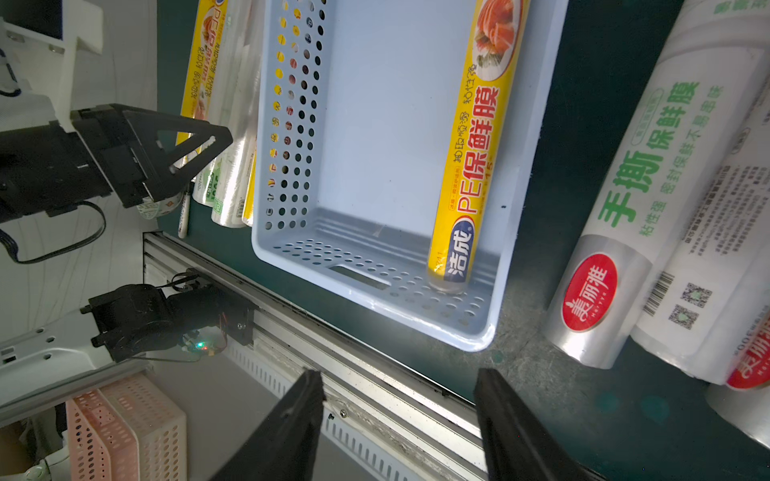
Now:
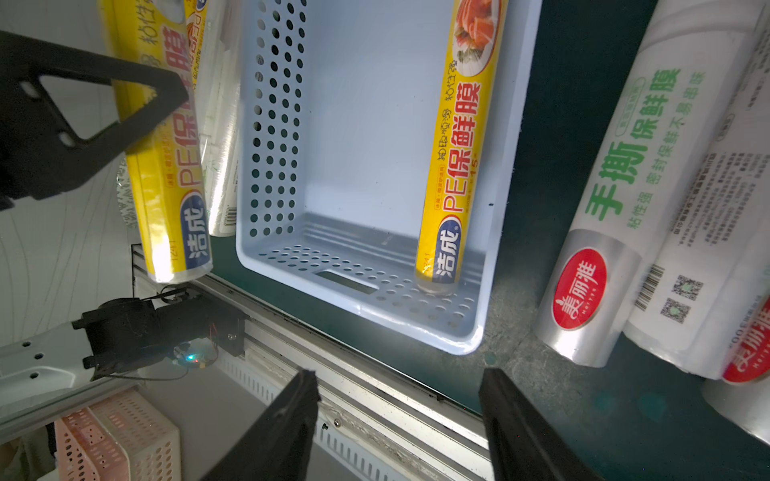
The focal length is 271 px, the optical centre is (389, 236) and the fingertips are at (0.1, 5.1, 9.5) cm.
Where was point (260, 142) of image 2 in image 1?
[277, 138]
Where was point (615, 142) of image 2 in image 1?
[631, 151]
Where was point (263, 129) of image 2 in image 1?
[281, 125]
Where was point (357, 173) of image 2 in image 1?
[372, 171]
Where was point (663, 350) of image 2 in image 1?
[669, 354]
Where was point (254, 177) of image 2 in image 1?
[270, 172]
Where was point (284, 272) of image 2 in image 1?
[299, 265]
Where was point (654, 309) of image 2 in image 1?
[662, 314]
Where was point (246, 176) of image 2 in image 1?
[263, 170]
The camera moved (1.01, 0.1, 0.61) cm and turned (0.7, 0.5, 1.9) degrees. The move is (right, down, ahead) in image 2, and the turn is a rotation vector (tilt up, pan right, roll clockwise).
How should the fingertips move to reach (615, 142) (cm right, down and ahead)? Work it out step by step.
Match in image 1: (631, 151)
Lens distortion: small
Without the rotation = (631, 151) rotated by (-0.7, -0.5, -1.9) degrees = (623, 147)
Disparity in x = 623 - 615 = 8 px, too small to triangulate
Estimated depth ≈ 16.6 cm
Right of the camera ≈ 13.9 cm
Down from the camera ≈ -5.4 cm
From the fingertips = (right, down, depth) - fingertips = (13.9, -5.4, 16.6) - (0.1, 5.1, 9.5) = (13.8, -10.5, 7.1) cm
Between the fingers? no
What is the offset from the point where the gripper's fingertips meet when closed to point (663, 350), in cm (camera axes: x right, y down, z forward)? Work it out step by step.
Match in image 1: (669, 354)
Lens distortion: small
Without the rotation = (669, 354) rotated by (-0.7, -0.5, -1.9) degrees = (669, 348)
Disparity in x = 669 - 663 = 6 px, too small to triangulate
Estimated depth ≈ 15.4 cm
Right of the camera ≈ 15.6 cm
Down from the camera ≈ 6.1 cm
From the fingertips = (right, down, depth) - fingertips = (15.6, 6.1, 15.4) - (0.1, 5.1, 9.5) = (15.5, 1.0, 5.9) cm
Between the fingers? no
